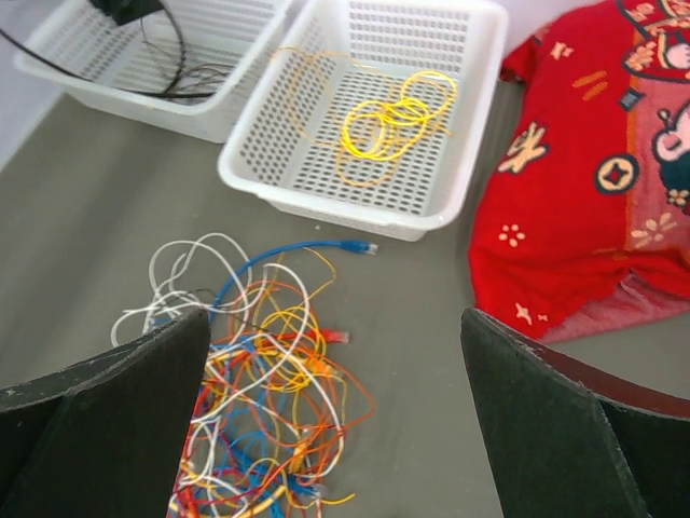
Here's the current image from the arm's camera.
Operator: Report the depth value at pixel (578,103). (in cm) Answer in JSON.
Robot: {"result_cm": 41.2}
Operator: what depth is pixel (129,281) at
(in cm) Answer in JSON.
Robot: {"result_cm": 52.8}
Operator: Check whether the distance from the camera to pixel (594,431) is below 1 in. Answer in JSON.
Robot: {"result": false}
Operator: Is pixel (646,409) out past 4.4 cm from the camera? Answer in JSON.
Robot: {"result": true}
